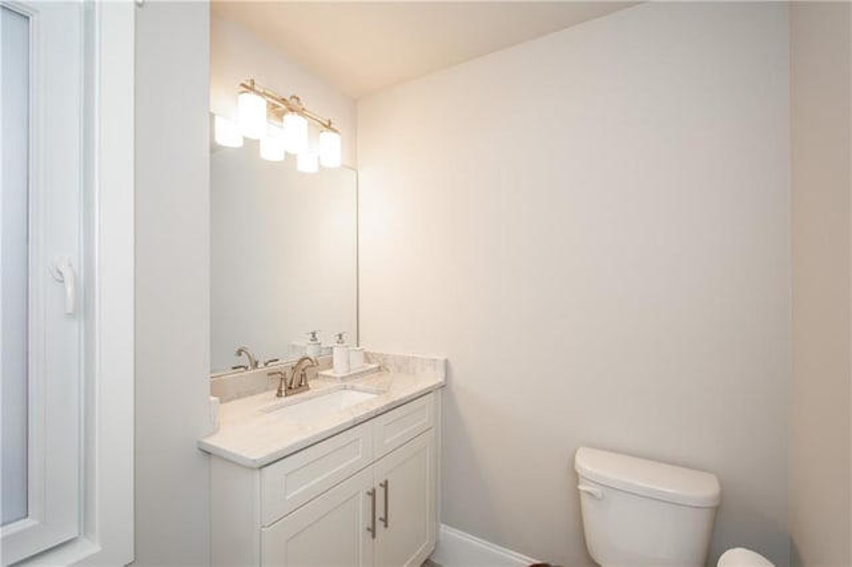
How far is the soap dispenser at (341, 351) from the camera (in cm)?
186.7
